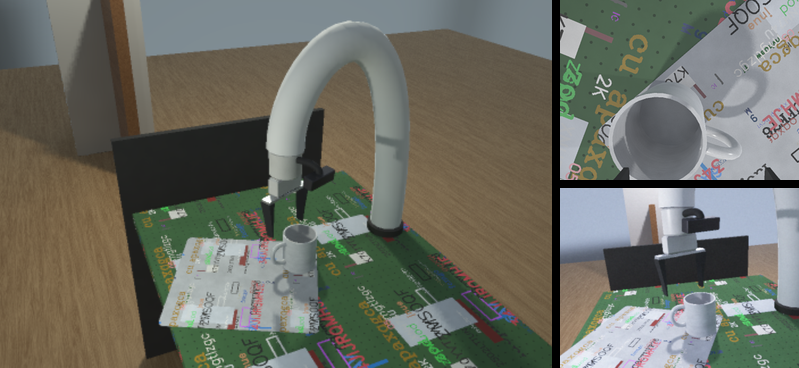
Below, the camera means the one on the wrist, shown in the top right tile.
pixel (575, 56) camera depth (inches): 9.7
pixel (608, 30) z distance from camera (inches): 9.5
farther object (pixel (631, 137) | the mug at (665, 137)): mug at (665, 137)
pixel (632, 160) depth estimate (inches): 7.5
